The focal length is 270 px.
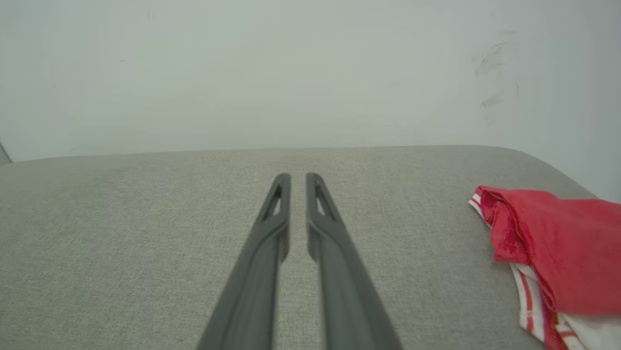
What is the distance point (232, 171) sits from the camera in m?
0.403

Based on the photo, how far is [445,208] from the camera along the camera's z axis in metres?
0.313

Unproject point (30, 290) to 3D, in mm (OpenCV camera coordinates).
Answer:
(-259, 108, 225)

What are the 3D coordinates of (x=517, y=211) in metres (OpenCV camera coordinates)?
(0.185, 0.033, 0.247)

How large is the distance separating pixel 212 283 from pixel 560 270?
27.7 centimetres

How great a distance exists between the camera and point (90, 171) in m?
0.439

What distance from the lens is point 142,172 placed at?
1.366ft

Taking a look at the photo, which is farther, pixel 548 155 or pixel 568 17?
pixel 548 155

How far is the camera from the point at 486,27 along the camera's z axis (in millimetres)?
534

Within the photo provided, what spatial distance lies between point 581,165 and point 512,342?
0.730m

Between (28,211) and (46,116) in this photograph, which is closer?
(28,211)

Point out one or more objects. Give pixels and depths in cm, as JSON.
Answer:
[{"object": "garment", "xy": [559, 245], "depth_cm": 22.0}]

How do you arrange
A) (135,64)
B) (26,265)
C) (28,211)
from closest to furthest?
(26,265) → (28,211) → (135,64)

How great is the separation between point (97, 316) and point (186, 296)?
0.238ft

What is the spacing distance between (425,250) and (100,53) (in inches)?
31.73

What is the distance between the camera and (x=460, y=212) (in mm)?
309

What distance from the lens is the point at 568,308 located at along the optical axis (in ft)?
0.621

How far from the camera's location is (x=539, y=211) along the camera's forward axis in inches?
9.65
